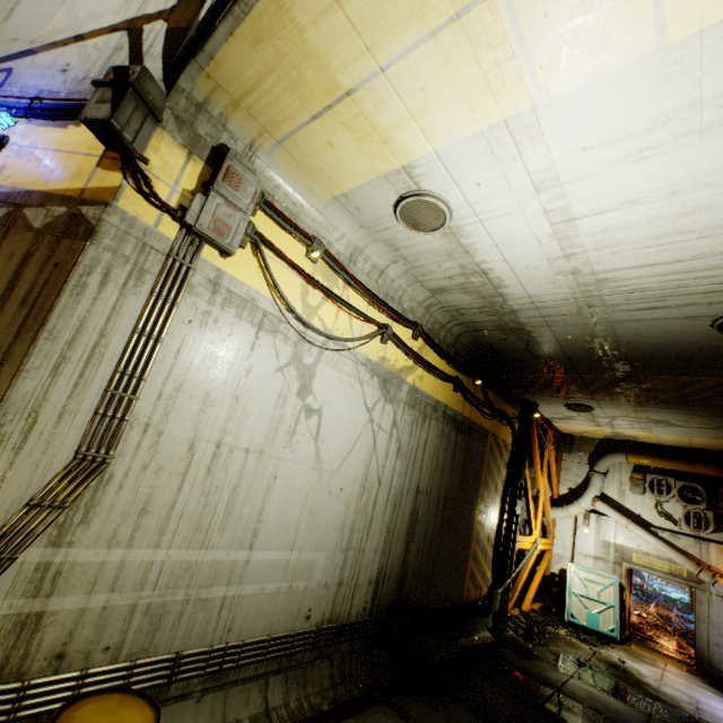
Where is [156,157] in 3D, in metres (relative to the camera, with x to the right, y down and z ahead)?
(-2.29, -2.28, 4.04)

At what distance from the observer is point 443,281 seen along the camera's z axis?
272 inches

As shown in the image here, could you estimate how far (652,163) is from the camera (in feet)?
12.3

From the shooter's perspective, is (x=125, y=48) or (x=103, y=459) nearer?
(x=103, y=459)

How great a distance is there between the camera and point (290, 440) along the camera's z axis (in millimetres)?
5371

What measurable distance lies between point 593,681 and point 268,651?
8.82 metres

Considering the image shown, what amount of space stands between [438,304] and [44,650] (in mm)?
7480

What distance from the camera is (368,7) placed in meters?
3.09

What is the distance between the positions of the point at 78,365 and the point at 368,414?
171 inches

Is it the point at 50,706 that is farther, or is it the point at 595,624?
the point at 595,624

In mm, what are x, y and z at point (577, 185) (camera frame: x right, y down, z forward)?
(2518, -2044, 4207)

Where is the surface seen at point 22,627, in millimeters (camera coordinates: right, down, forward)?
(-3039, 2382, 3236)

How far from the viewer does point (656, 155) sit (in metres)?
3.65

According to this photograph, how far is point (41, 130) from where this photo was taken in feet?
13.7

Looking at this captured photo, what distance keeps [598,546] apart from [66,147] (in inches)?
733

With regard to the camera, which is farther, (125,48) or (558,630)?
(558,630)

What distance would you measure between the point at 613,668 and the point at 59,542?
1380 cm

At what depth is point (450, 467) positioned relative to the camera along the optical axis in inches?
347

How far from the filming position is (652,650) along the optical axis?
12508 mm

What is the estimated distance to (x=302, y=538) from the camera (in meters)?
5.52

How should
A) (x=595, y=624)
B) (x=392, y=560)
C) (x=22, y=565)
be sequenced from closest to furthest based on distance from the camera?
1. (x=22, y=565)
2. (x=392, y=560)
3. (x=595, y=624)

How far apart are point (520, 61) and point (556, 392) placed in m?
10.1

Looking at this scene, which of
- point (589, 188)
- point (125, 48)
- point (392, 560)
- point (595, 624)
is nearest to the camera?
point (589, 188)
